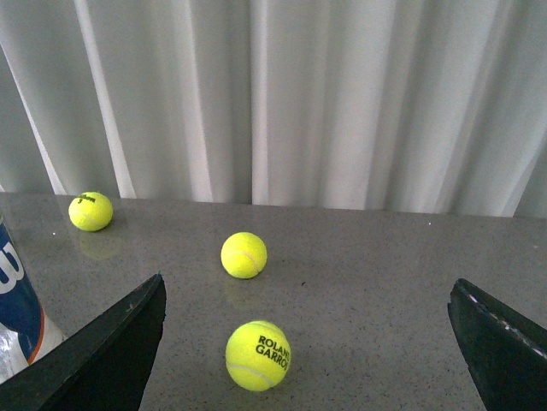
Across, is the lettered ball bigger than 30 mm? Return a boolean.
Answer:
true
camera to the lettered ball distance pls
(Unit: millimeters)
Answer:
330 mm
